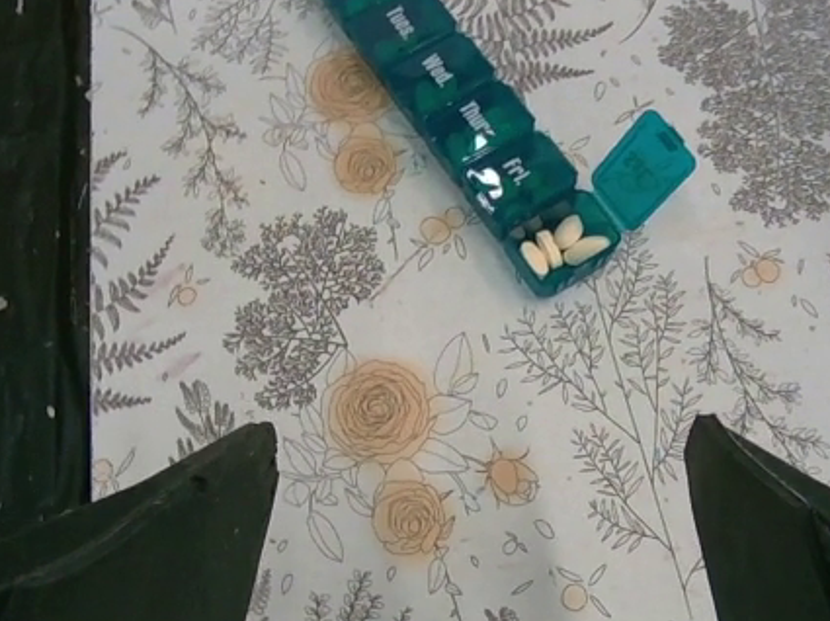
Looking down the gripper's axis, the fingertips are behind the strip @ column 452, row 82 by 20 cm.
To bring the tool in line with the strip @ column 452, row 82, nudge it left.
